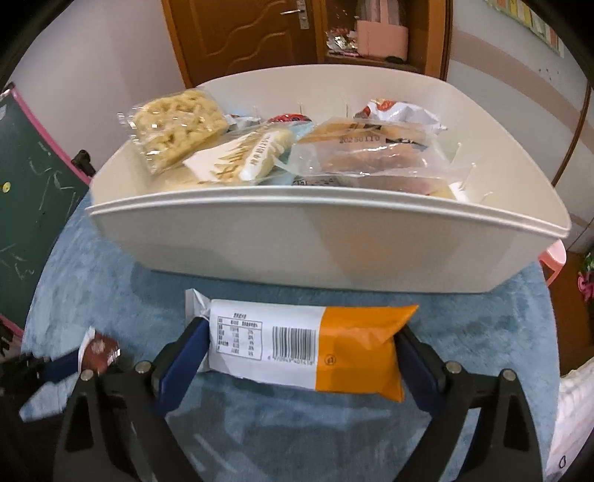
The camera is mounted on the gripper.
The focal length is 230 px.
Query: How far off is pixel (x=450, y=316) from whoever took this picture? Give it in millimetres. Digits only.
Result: 122
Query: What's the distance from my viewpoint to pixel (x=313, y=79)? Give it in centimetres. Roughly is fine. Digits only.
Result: 21
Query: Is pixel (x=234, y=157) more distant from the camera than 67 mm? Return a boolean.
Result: true
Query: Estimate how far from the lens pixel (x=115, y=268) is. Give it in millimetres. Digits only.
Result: 172
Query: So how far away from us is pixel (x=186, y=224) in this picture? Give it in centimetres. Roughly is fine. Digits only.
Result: 9
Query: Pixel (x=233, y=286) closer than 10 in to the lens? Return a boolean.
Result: true
